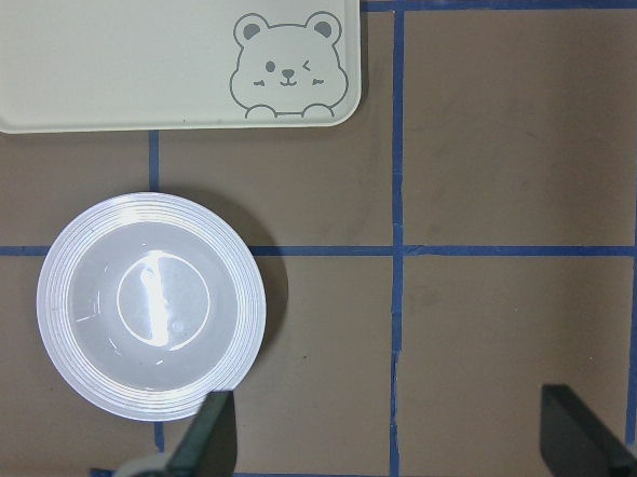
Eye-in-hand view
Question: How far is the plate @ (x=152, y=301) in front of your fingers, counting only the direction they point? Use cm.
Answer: 34.1 centimeters

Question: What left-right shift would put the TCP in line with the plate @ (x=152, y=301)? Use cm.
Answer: left by 21.0 centimeters

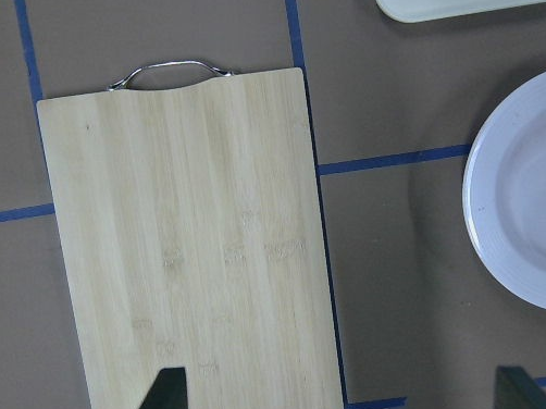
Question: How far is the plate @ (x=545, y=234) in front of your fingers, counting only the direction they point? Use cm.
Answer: 30.9 centimeters

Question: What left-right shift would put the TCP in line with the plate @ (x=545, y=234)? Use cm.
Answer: right by 21.4 centimeters

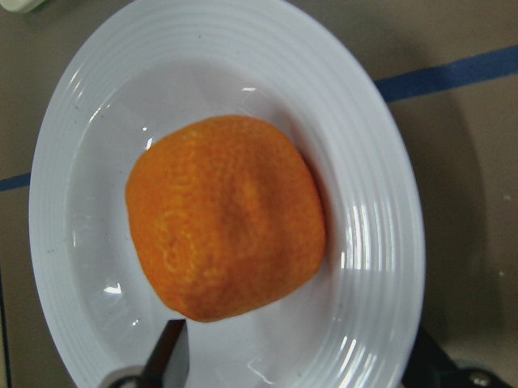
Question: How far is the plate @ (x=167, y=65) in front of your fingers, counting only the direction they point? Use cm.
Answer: 3.0 centimeters

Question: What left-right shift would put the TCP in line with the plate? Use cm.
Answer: left by 5.6 centimeters

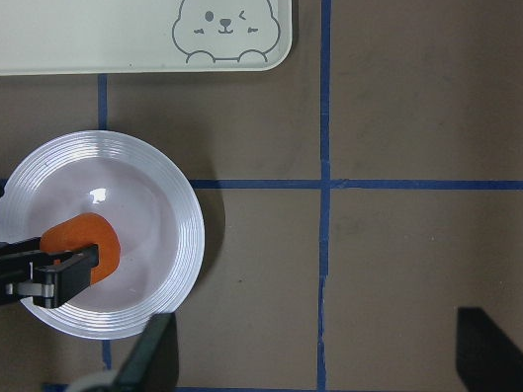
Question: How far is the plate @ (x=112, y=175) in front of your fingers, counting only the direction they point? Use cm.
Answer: 33.3 centimeters

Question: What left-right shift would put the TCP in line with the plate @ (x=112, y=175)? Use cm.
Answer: left by 19.2 centimeters

